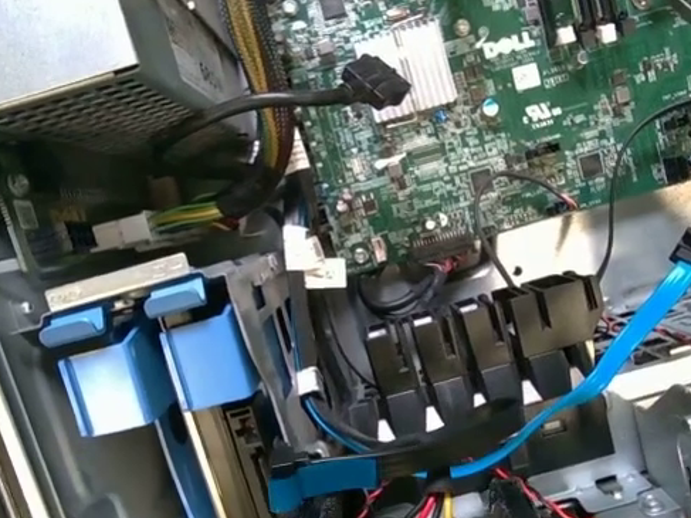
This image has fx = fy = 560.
How far off is point (267, 368) from whoever took this picture? 18.4 centimeters
what is distance of point (392, 271) to the camera 30.4 centimeters
Let me check the distance from point (324, 344) to point (615, 112). 19.4 centimeters
Which is the more distant of point (287, 378) and point (324, 344)? point (324, 344)
Point (615, 112) — depth? 29.0 centimeters
I'm wondering how far point (273, 189) is from point (287, 378). 7.9 centimeters
Let me know the depth of point (636, 61). 28.9 centimeters
